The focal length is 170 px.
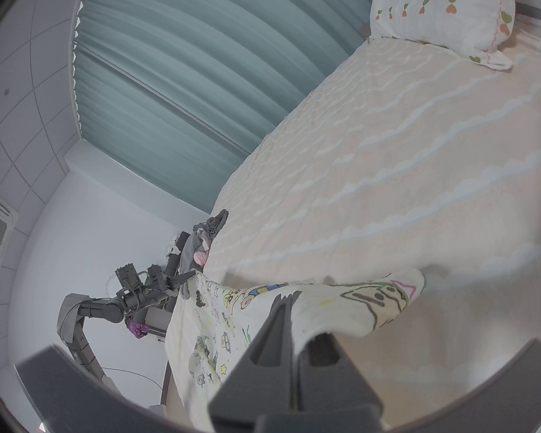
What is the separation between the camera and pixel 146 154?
1.894m

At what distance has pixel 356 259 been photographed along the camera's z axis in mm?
187

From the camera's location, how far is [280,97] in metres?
1.107

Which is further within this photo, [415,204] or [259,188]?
[259,188]

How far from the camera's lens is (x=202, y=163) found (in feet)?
6.104

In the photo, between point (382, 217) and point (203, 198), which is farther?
point (203, 198)

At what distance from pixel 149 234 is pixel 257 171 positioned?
2.436 metres

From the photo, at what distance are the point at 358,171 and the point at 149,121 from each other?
2072mm

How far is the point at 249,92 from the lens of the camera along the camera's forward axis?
112.3 centimetres

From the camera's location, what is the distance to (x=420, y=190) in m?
0.147

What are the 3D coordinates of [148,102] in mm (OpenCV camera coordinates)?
(-1191, -1053, 1281)

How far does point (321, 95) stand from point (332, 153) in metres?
0.456

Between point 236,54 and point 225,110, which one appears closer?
point 236,54

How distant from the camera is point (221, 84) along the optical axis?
1100 millimetres

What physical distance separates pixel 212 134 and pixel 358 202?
163.8 cm

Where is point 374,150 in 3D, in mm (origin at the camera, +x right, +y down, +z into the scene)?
(162, -103, 233)

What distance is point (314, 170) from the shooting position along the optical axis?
36.2 cm

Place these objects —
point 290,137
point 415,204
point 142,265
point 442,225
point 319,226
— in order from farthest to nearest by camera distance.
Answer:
point 142,265 > point 290,137 > point 319,226 > point 415,204 > point 442,225

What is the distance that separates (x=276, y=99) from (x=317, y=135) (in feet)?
3.113

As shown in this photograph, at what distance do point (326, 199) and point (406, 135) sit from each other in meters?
0.162

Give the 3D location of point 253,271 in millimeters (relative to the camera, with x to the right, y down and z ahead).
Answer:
(-39, 123, 381)

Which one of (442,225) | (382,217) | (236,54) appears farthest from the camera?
(236,54)

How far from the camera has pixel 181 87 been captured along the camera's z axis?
1.149 m
